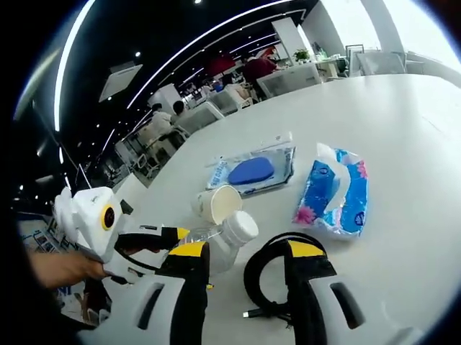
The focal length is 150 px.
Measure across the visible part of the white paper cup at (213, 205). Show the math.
Physical span ≈ 8.2 cm
Edge pixels: (200, 215), (236, 190)
Apparent span = √((236 − 200)² + (215 − 190)²) = 44 px
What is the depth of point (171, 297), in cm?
4.4
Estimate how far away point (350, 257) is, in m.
0.142
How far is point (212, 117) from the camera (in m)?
1.033
